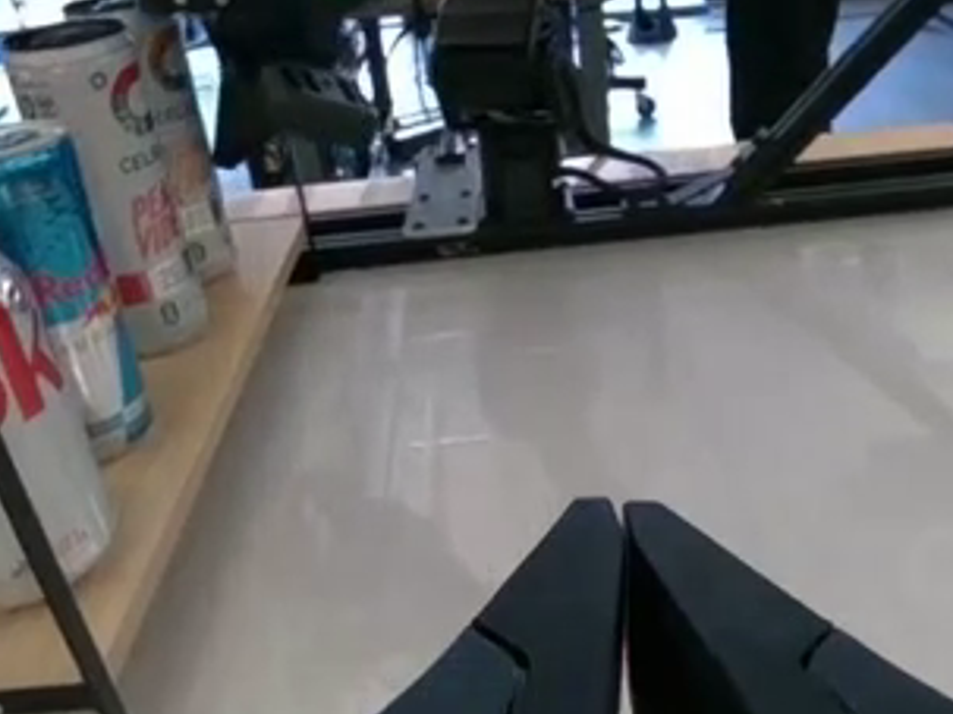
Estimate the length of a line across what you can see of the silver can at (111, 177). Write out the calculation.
Physical size ≈ 15.6 cm
Edges: (57, 26), (174, 348)
Size in the image = √((174 - 57)² + (348 - 26)²) = 343 px
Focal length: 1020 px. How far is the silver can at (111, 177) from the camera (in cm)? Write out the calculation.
Distance = focal length · physical size / size in the image = 1020 · 15.6 / 343 = 46.4 cm
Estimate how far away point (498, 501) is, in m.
0.46
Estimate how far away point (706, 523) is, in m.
0.44
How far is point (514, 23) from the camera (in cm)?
62.8
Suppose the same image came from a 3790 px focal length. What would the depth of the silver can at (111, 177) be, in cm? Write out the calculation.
Distance = focal length · physical size / size in the image = 3790 · 15.6 / 343 = 172.4 cm
